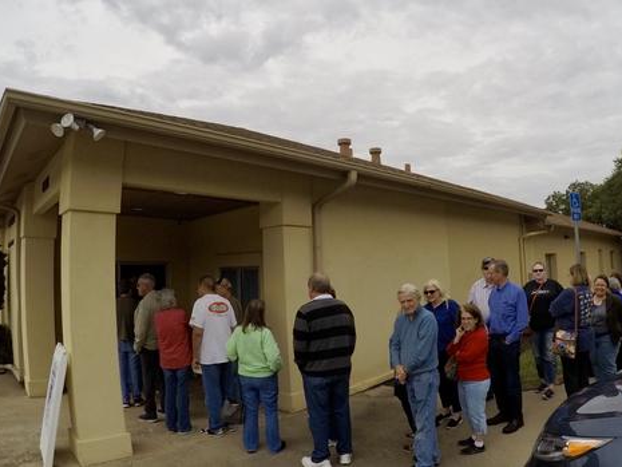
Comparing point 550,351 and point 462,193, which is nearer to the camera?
point 550,351

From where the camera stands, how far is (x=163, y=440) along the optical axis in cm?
571

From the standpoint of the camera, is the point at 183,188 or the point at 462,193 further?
the point at 462,193

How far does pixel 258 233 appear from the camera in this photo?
27.9 ft

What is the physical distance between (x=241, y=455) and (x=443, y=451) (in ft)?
6.12

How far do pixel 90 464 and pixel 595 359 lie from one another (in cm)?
499

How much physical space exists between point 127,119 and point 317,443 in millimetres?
3223

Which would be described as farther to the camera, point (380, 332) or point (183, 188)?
point (380, 332)

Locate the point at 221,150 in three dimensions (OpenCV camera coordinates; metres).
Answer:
(-0.92, -0.86, 5.78)

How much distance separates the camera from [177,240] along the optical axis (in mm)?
10775

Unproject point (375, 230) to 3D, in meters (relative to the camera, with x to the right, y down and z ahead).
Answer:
(0.95, -0.04, 8.11)

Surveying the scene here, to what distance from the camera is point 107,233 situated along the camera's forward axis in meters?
5.28

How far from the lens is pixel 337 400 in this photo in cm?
482

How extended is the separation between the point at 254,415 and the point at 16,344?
19.3 feet

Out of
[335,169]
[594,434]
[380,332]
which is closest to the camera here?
[594,434]

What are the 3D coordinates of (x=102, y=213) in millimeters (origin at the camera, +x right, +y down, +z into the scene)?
(-1938, -187, 5253)

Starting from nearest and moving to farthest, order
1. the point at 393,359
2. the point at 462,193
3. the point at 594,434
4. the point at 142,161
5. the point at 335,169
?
the point at 594,434 → the point at 393,359 → the point at 142,161 → the point at 335,169 → the point at 462,193

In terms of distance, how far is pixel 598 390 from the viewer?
3.24 m

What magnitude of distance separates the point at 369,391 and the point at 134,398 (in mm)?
3140

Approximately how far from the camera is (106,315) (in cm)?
521

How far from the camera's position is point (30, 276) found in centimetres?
792

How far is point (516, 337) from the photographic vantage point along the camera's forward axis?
527cm

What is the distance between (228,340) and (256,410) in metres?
0.85
